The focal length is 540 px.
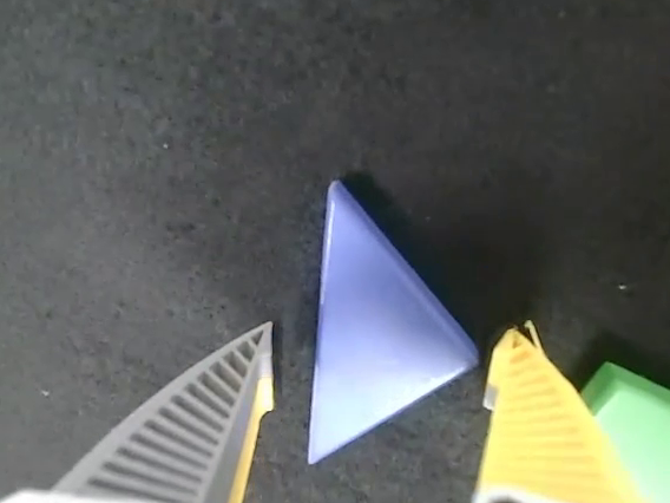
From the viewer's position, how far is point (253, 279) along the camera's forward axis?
105 mm

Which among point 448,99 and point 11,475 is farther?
point 11,475

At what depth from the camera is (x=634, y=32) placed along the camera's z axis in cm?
8.2

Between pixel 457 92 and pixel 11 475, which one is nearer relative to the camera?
pixel 457 92

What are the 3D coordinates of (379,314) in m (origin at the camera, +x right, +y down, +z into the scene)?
(0.008, 0.012, 0.099)

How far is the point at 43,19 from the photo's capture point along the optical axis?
93 mm

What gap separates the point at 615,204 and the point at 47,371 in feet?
0.396

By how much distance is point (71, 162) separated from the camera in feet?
0.332

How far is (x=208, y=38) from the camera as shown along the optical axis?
3.54 inches

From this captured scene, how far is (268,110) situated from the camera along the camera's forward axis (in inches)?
3.65

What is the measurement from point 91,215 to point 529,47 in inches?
3.31

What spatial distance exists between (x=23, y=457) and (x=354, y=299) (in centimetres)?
9.8

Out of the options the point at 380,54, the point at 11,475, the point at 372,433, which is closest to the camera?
the point at 380,54

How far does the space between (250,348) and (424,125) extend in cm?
5.7

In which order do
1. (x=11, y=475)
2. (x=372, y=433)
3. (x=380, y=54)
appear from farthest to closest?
(x=11, y=475), (x=372, y=433), (x=380, y=54)

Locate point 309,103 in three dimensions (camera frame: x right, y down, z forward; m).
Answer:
(-0.004, -0.025, 0.092)

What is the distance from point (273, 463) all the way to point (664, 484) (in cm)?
7.8

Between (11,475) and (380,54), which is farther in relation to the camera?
(11,475)

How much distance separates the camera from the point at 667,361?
0.325 feet

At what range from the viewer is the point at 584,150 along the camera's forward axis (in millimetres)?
89

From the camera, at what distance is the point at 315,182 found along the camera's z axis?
3.79 inches

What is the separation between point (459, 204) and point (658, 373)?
0.157 feet

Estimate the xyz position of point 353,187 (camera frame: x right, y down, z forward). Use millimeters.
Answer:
(3, -11, 96)
